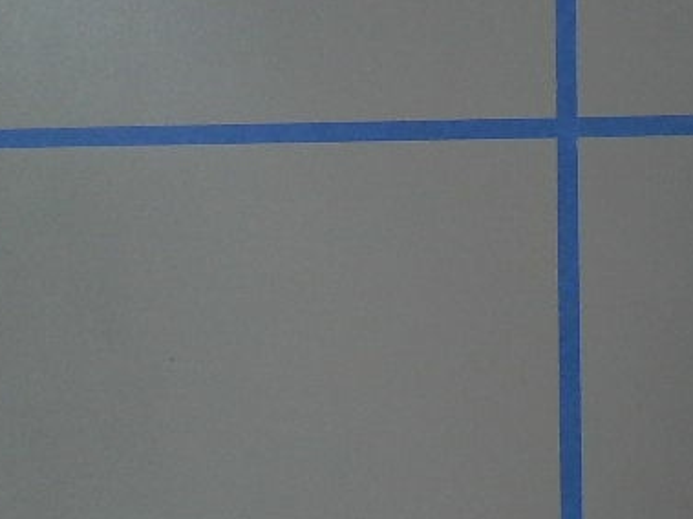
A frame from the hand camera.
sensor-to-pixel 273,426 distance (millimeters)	408
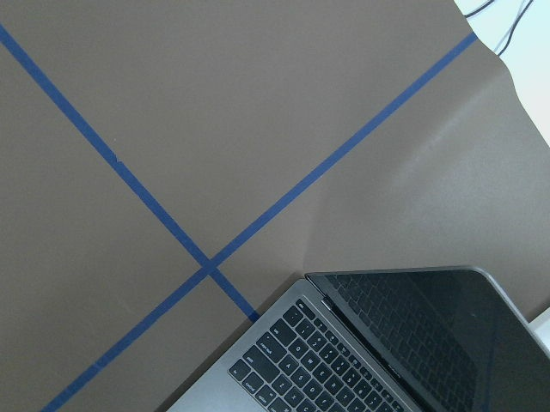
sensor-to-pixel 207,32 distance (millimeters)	389
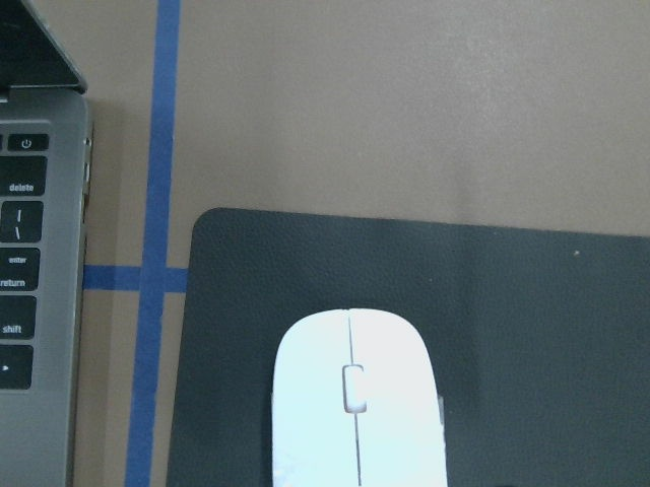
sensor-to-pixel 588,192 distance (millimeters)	186
